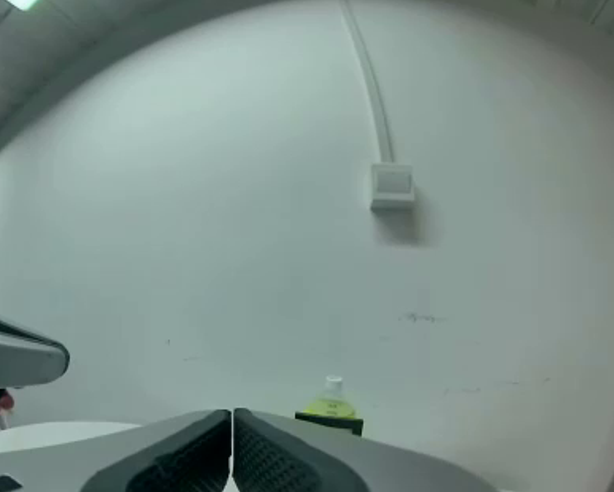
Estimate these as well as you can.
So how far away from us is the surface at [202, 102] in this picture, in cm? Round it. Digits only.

67

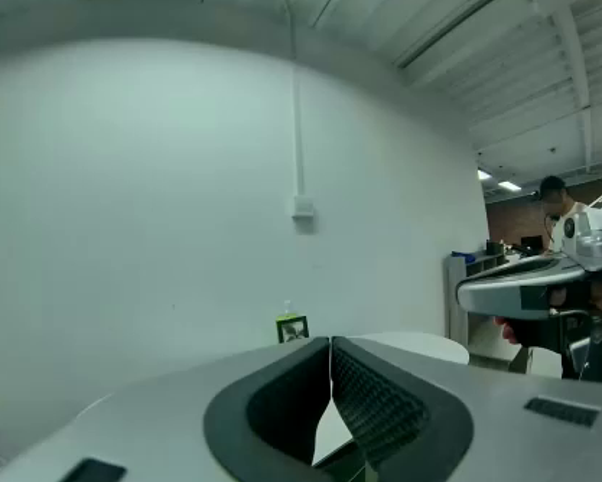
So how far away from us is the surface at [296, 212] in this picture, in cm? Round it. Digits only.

93

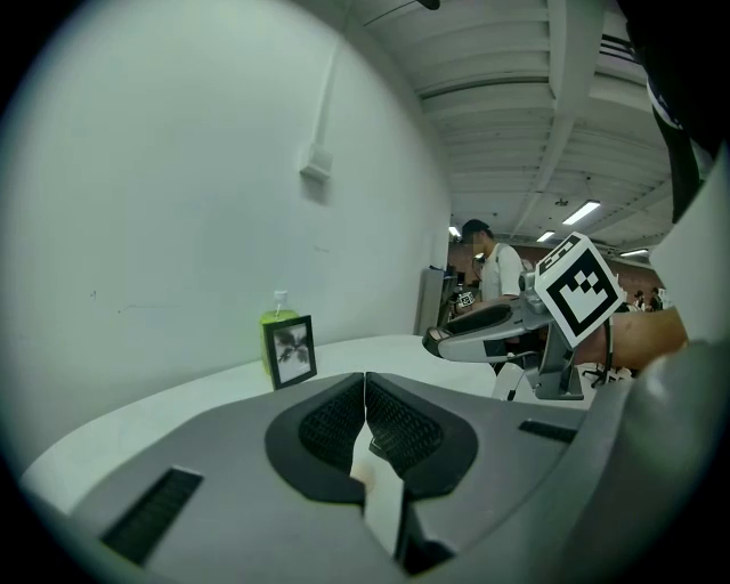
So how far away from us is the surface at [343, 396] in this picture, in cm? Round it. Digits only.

8

